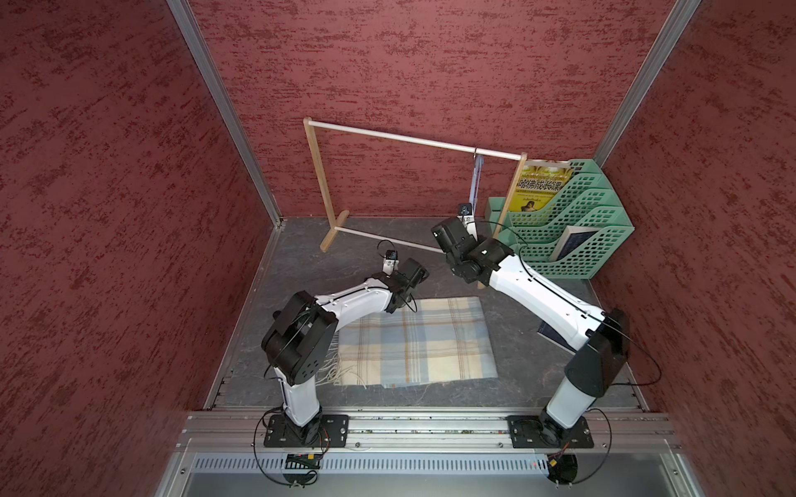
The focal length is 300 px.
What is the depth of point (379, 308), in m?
0.637
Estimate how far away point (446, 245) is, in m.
0.627
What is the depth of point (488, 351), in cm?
87.5
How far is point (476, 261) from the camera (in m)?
0.563
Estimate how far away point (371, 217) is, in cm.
127.0
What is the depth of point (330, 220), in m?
1.130
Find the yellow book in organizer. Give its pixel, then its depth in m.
(529, 195), 1.113 m
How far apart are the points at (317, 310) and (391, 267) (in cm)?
34.8
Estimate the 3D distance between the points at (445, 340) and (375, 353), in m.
0.209
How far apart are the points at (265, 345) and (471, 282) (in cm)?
40.6
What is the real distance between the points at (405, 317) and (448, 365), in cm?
18.9
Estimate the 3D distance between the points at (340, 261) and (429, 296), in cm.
35.2
